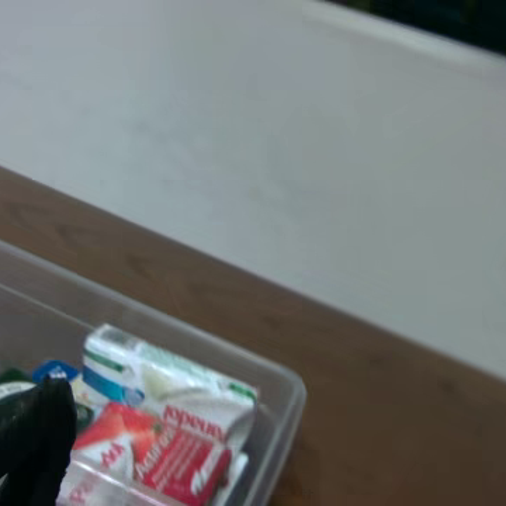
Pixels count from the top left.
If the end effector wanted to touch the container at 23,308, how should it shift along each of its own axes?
Left by 21.0 centimeters, down by 11.1 centimeters, forward by 22.1 centimeters.
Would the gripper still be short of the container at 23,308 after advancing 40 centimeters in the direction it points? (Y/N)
N.
